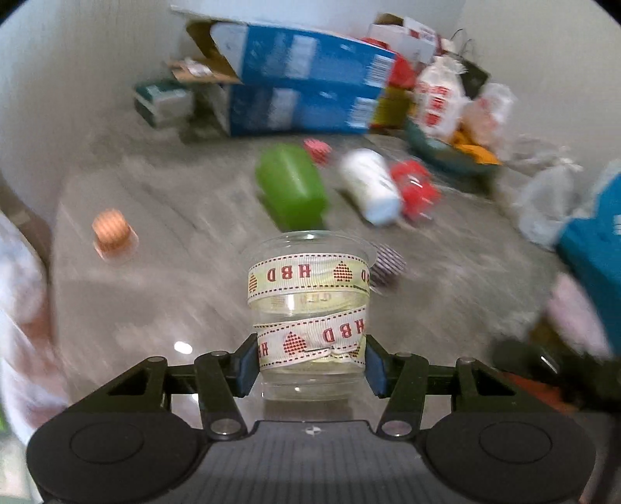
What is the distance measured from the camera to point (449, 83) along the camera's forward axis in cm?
43.6

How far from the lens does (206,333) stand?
0.23 metres

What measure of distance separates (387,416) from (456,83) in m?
0.63

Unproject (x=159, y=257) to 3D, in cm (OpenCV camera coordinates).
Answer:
(-15.3, -1.7, 26.7)

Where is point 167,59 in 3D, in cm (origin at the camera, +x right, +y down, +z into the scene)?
(-31.0, -46.9, 44.4)

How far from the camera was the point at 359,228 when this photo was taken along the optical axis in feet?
1.18

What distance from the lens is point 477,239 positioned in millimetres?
417

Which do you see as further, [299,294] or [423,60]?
[423,60]

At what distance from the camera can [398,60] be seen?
0.49 meters

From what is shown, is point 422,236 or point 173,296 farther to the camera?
point 422,236

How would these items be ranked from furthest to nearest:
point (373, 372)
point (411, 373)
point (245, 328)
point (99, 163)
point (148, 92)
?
point (148, 92) > point (99, 163) > point (245, 328) > point (373, 372) > point (411, 373)

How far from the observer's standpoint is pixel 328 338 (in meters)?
0.12

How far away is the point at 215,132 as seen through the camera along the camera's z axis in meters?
0.45

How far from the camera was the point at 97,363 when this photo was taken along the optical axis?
186 millimetres

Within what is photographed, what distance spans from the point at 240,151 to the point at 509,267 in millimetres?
478

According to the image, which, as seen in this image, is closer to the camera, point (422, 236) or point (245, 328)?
point (245, 328)

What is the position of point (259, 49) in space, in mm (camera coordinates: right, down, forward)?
(-76, -336, 332)

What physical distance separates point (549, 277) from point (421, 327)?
376mm

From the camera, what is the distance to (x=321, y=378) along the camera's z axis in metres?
0.12

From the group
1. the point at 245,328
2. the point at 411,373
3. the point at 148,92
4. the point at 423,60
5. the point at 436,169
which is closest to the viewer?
the point at 411,373

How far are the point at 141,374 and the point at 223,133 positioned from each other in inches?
18.66

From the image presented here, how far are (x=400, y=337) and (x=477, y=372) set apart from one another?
7.54 inches
